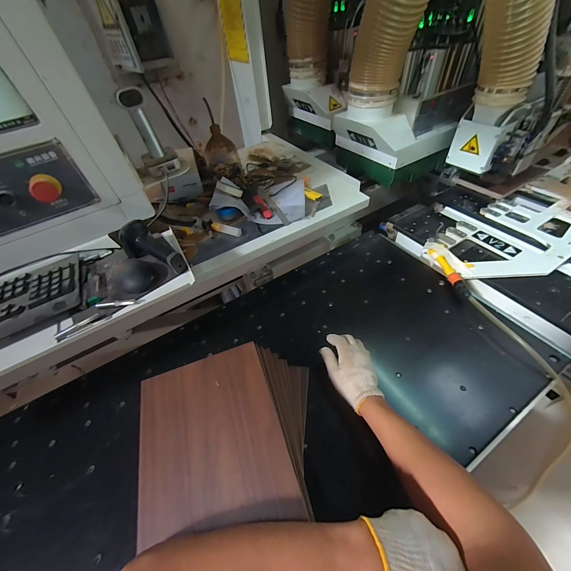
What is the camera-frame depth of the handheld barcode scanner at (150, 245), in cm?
52.1
